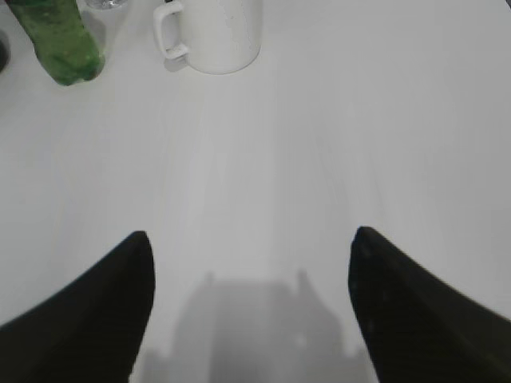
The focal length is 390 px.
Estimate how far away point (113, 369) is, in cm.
8.6
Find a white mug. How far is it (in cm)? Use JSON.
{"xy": [220, 31], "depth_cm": 37.8}
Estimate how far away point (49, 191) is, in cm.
33.3
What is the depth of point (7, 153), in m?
0.359
